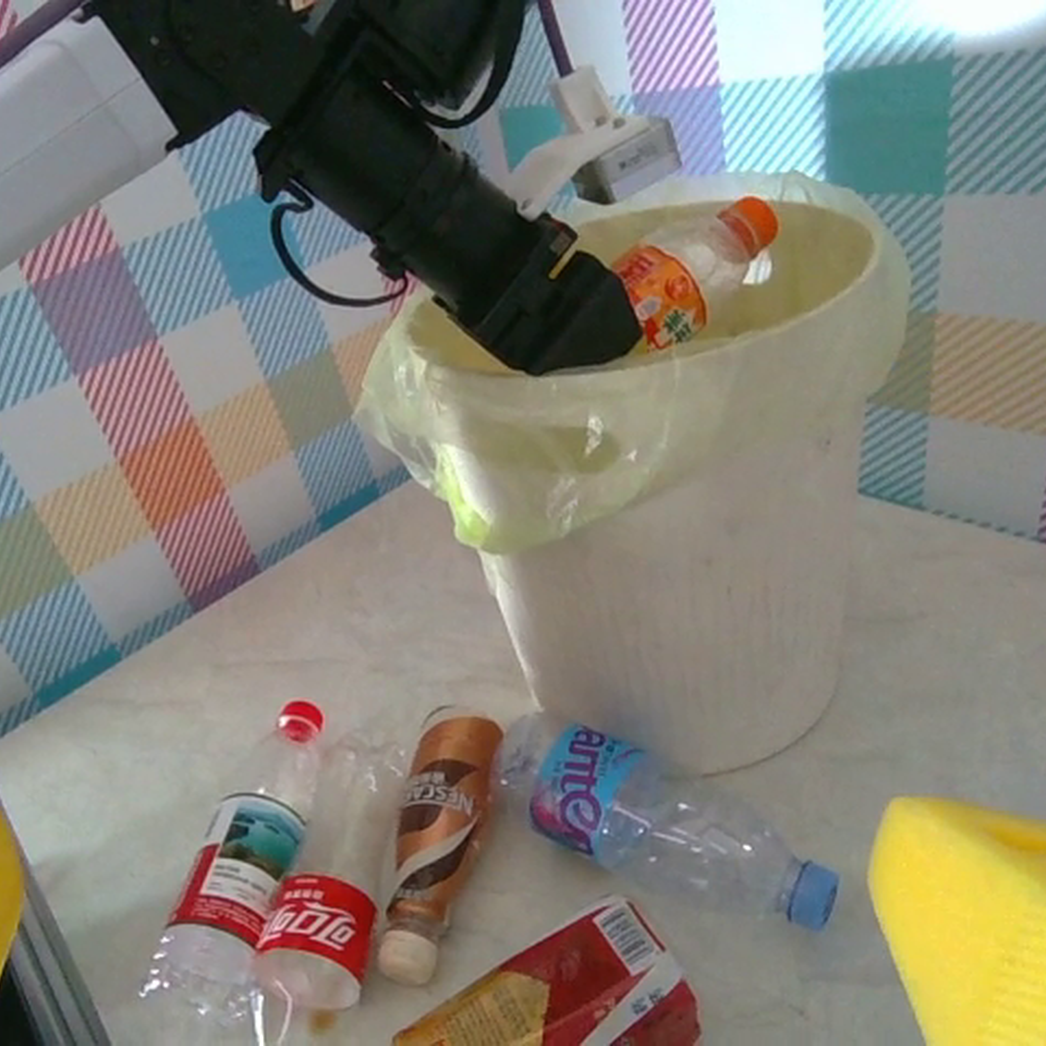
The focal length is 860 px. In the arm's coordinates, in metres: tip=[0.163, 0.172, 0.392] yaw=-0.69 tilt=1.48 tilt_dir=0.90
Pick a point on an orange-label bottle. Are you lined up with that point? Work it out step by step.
Orange-label bottle: pixel (676, 282)
Spot straight below the gripper: below the image
Gap right in the image ≈ 0.109 m
Gap up in the image ≈ 0.371 m
Image right, in the arm's axes = (cos(yaw), sin(yaw)) = (cos(-0.69), sin(-0.69)) = (0.771, -0.637)
Image up, in the arm's axes = (-sin(yaw), cos(yaw)) = (0.637, 0.771)
Move = gap right × image right + gap up × image up = 0.109 × (0.771, -0.637) + 0.371 × (0.637, 0.771) = (0.320, 0.217) m
Target = tip + move = (0.163, 0.172) + (0.320, 0.217) = (0.483, 0.389) m
Distance to move = √(0.320² + 0.217²) = 0.387 m
Lined up (within 0.02 m)? 0.387 ≥ 0.02, so no
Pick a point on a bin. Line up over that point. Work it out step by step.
Bin: pixel (700, 591)
Spot straight below the gripper: below the image
Gap right in the image ≈ 0.092 m
Gap up in the image ≈ 0.304 m
Image right, in the arm's axes = (cos(yaw), sin(yaw)) = (cos(-0.69), sin(-0.69)) = (0.771, -0.637)
Image up, in the arm's axes = (-sin(yaw), cos(yaw)) = (0.637, 0.771)
Move = gap right × image right + gap up × image up = 0.092 × (0.771, -0.637) + 0.304 × (0.637, 0.771) = (0.265, 0.176) m
Target = tip + move = (0.163, 0.172) + (0.265, 0.176) = (0.428, 0.348) m
Distance to move = √(0.265² + 0.176²) = 0.318 m
Already lined up (within 0.02 m)? 0.318 ≥ 0.02, so no
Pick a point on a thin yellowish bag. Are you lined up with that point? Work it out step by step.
Thin yellowish bag: pixel (460, 467)
Spot straight below the gripper: below the image
Gap right in the image ≈ -0.016 m
Gap up in the image ≈ 0.329 m
Image right, in the arm's axes = (cos(yaw), sin(yaw)) = (cos(-0.69), sin(-0.69)) = (0.771, -0.637)
Image up, in the arm's axes = (-sin(yaw), cos(yaw)) = (0.637, 0.771)
Move = gap right × image right + gap up × image up = -0.016 × (0.771, -0.637) + 0.329 × (0.637, 0.771) = (0.197, 0.264) m
Target = tip + move = (0.163, 0.172) + (0.197, 0.264) = (0.360, 0.436) m
Distance to move = √(0.197² + 0.264²) = 0.329 m
Lined up (within 0.02 m)? 0.329 ≥ 0.02, so no
